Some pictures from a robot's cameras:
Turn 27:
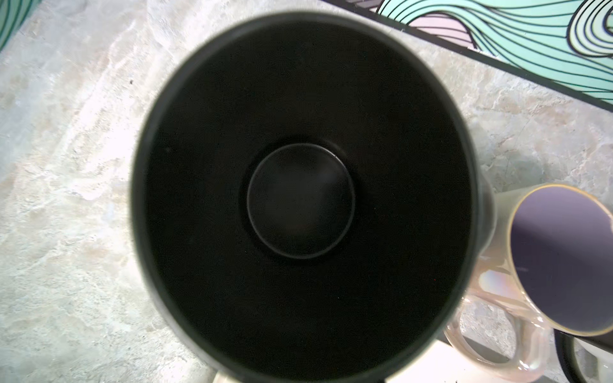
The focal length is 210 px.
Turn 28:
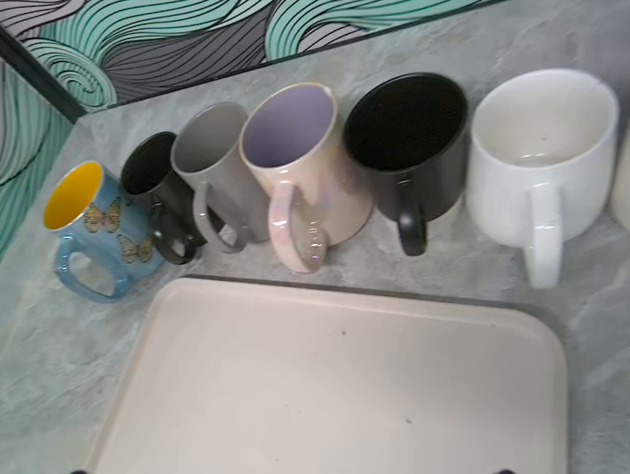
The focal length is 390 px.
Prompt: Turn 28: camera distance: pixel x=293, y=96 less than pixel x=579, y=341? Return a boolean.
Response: false

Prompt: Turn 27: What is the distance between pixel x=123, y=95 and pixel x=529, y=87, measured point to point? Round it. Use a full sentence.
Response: A straight line from pixel x=123, y=95 to pixel x=529, y=87 would be 54 cm long.

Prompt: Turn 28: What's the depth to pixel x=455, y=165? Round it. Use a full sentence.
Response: The camera's distance to pixel x=455, y=165 comes out to 29 cm.

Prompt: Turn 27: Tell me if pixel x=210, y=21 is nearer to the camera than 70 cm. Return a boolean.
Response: true

